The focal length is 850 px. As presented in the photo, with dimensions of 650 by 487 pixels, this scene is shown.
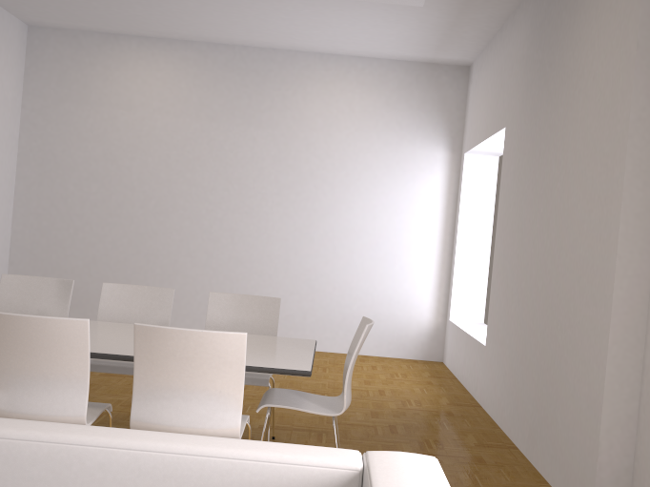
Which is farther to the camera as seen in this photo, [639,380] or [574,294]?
[574,294]

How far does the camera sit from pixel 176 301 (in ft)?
32.8

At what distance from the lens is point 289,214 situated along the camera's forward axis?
9.96 meters

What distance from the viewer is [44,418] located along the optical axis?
3.60 m

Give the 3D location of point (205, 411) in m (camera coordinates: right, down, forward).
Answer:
(-0.51, 0.71, 3.60)

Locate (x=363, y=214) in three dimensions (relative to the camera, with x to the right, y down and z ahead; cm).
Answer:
(46, -34, 995)

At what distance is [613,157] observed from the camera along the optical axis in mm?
4372

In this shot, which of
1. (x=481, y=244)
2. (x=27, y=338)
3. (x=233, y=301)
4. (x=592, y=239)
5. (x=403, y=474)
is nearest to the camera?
(x=403, y=474)

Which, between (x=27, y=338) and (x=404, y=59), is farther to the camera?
(x=404, y=59)

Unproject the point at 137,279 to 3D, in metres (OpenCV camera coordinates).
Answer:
(-2.20, 0.43, 9.99)

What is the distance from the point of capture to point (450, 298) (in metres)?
9.81

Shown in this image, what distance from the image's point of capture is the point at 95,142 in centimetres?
998

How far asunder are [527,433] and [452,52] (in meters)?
5.00

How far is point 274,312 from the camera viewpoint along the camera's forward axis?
5554mm

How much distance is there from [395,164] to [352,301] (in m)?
1.69

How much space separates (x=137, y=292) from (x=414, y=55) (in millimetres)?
5227

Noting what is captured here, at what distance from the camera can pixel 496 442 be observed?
5.98 metres

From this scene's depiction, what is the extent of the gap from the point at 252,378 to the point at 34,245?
579 cm

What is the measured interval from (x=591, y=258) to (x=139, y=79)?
22.3 ft

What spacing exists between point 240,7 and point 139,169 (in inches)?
103

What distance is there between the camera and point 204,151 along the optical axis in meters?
9.97

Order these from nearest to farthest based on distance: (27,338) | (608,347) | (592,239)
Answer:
1. (27,338)
2. (608,347)
3. (592,239)

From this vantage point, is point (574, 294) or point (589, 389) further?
point (574, 294)
